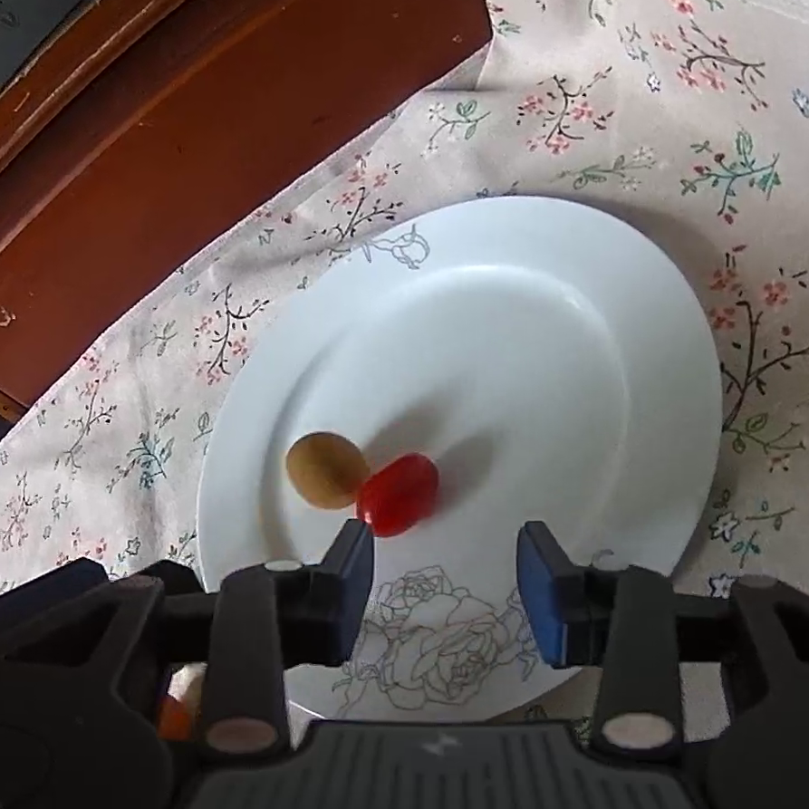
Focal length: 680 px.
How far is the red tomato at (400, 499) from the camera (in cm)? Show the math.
Physical size: about 2.1 cm
Edges: (382, 470), (416, 523)
Apparent size = sqrt((416 - 382)^2 + (523 - 470)^2) = 63 px
Distance = focal length * physical size / apparent size = 680 * 2.1 / 63 = 22.7 cm
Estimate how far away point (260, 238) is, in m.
0.37
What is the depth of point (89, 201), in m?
0.33
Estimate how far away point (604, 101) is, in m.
0.29
